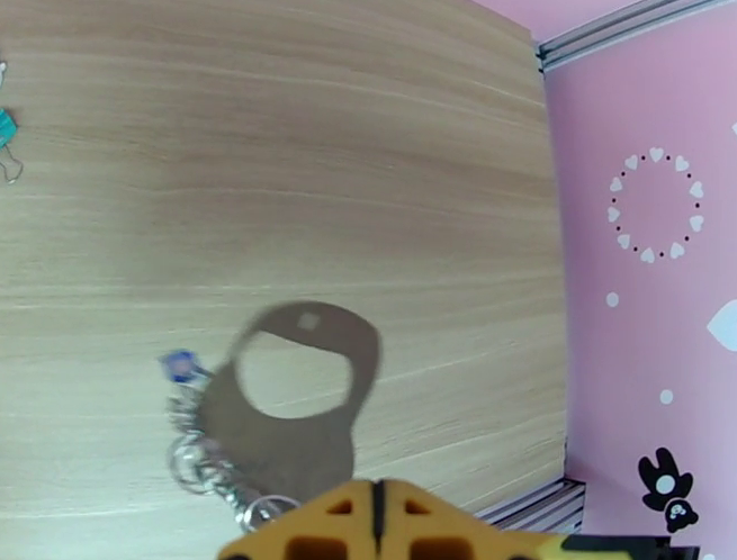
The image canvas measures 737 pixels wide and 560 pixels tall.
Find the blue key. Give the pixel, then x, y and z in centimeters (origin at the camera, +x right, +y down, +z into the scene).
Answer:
[178, 367], at (-15.7, 7.3, 36.4)

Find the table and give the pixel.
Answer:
(254, 138)

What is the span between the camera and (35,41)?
0.962ft

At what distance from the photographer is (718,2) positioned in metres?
0.443

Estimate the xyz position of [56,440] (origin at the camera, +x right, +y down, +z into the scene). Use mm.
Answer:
(-253, 131, 299)

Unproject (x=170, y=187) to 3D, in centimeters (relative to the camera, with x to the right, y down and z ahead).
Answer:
(-16.8, -7.7, 36.9)

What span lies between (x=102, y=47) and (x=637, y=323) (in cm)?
75.6

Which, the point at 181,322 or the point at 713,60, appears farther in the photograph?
the point at 713,60

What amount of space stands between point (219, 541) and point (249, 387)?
153 millimetres

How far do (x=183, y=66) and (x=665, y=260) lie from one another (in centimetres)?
65.7

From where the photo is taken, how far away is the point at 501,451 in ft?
1.829

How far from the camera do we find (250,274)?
40.4 centimetres

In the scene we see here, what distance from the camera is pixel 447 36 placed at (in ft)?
1.830

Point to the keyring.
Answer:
[212, 470]

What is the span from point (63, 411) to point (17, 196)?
17.7 cm

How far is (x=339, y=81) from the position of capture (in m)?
0.463

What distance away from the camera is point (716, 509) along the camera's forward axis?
0.466 meters

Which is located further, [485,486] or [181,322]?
[485,486]

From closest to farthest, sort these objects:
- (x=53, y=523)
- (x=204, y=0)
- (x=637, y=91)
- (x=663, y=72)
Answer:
(x=53, y=523) → (x=204, y=0) → (x=663, y=72) → (x=637, y=91)

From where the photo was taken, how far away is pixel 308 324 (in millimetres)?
431
